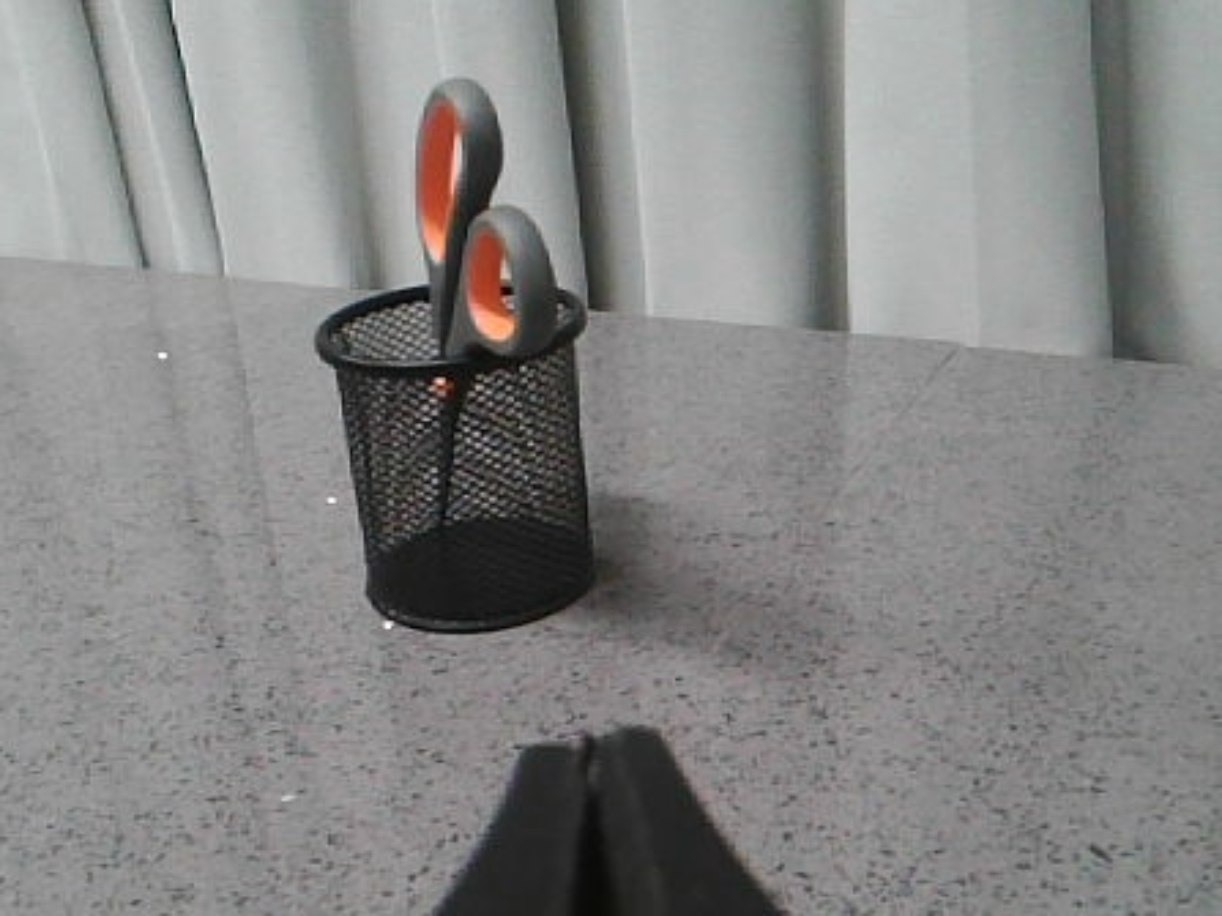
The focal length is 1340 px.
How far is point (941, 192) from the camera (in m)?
0.640
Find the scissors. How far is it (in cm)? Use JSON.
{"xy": [493, 288], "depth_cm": 37.8}
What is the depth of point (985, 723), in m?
0.380
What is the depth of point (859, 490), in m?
0.521
